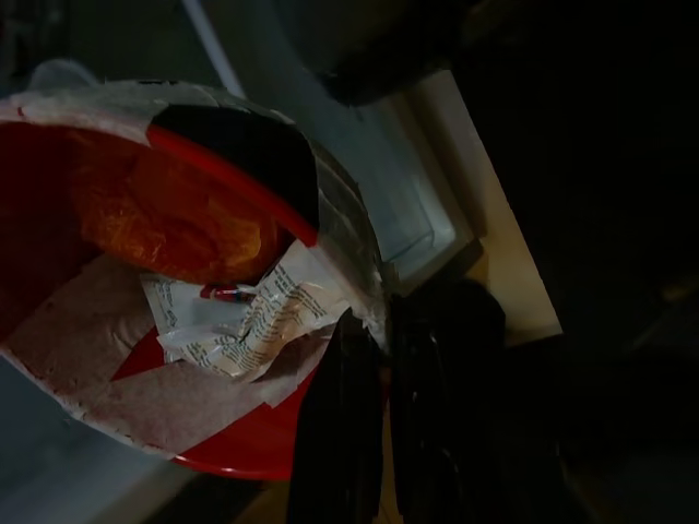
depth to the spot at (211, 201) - 13.0 cm.
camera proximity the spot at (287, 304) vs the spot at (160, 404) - The spot at (287, 304).
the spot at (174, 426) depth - 14.3 cm.
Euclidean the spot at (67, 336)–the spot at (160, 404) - 3.7 cm.
